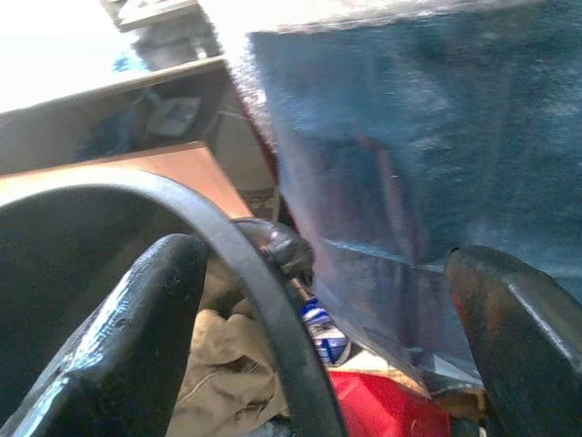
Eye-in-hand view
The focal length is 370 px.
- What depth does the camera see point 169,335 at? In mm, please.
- 74 mm
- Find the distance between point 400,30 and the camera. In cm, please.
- 18.2 cm
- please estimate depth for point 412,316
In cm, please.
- 40.9 cm
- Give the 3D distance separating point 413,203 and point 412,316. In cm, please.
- 17.8 cm
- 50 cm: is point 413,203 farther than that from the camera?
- no
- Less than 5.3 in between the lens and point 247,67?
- no
